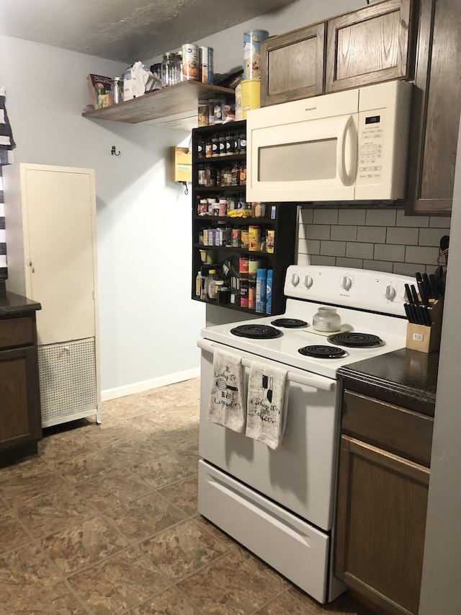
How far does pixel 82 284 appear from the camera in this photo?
3238 millimetres

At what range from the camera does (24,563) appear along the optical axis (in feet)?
6.74

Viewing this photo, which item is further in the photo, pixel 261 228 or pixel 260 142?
pixel 261 228

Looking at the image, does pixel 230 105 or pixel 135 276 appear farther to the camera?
pixel 135 276

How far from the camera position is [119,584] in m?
1.94

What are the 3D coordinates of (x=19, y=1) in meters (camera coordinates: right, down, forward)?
(-1.07, -1.55, 2.57)

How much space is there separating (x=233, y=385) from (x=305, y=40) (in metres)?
1.45

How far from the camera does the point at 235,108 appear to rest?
2654 mm

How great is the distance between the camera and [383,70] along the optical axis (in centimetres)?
186

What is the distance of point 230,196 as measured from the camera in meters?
2.89

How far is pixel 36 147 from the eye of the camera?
330 centimetres

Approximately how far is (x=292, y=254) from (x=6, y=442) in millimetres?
1863

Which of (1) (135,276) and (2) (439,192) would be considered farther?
(1) (135,276)

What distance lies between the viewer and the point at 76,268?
10.5 ft

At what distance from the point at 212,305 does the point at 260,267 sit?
21.2 inches

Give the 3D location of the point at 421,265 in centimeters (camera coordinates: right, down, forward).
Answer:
(79, -17, 211)

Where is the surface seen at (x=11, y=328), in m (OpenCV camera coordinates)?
(-1.18, 0.11, 2.73)

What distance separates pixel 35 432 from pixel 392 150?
2380 mm

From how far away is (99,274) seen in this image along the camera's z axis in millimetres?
3738

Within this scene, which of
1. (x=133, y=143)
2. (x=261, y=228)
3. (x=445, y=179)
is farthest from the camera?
(x=133, y=143)

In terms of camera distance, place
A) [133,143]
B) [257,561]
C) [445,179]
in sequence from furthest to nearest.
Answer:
[133,143] → [257,561] → [445,179]

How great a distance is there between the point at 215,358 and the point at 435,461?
1.03 meters

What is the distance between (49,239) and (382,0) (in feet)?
7.11
